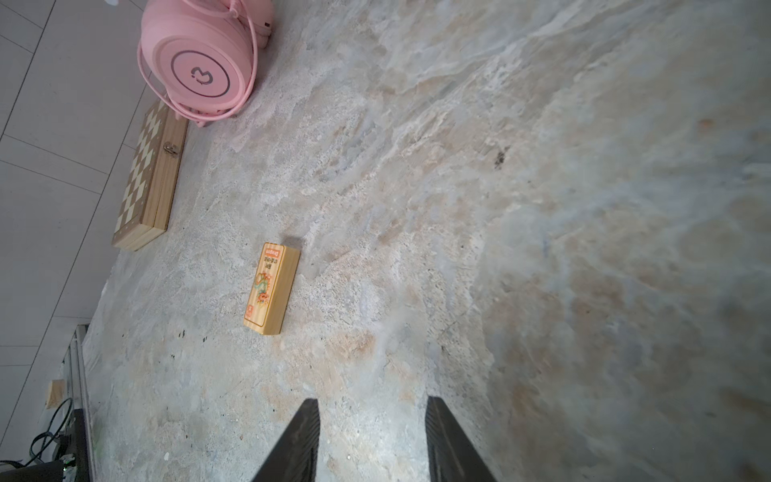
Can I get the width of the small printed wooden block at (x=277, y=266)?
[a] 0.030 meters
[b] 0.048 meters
a
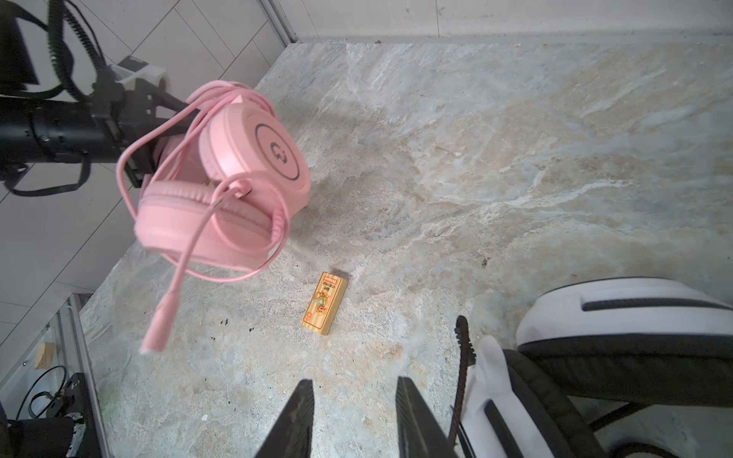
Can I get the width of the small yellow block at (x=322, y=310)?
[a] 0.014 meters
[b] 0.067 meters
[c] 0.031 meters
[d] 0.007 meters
c
